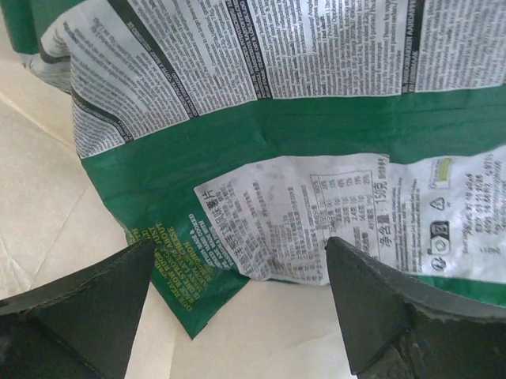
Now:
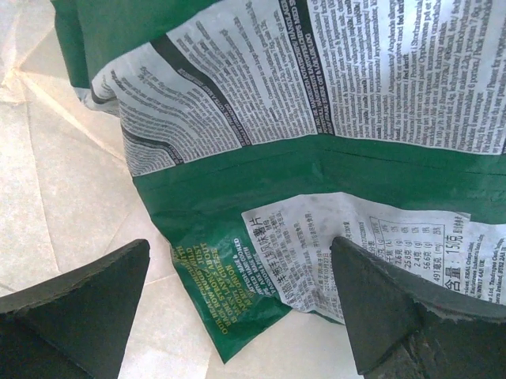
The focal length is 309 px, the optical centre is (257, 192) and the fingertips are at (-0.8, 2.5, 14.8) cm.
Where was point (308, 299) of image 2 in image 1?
[264, 268]
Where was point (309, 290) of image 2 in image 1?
[265, 259]
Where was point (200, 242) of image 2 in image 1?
[155, 223]
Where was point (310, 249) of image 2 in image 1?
[260, 218]
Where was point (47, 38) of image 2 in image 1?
out of view
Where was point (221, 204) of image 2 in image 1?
[174, 180]
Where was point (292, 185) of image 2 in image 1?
[239, 155]
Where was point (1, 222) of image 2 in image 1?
out of view
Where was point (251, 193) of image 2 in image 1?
[201, 166]
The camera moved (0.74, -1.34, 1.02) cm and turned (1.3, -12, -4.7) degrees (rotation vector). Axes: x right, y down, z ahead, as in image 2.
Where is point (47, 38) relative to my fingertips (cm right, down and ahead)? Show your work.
In image 1: out of view, so can't triangulate
Depth ≈ 20.1 cm
Right of the camera ≈ -13.9 cm
Down from the camera ≈ -10.2 cm
From the fingertips = (right, down, depth) − fingertips = (-13.9, -10.2, 20.1) − (-0.8, 2.5, 14.8) = (-13.1, -12.7, 5.3) cm
Between the fingers? no
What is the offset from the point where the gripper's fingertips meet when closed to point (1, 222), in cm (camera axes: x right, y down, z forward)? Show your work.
In image 1: out of view, so can't triangulate
Depth ≈ 22.9 cm
Right of the camera ≈ -19.3 cm
Down from the camera ≈ 2.3 cm
From the fingertips = (right, down, depth) − fingertips = (-19.3, 2.3, 22.9) − (-0.8, 2.5, 14.8) = (-18.5, -0.2, 8.1) cm
Between the fingers? no
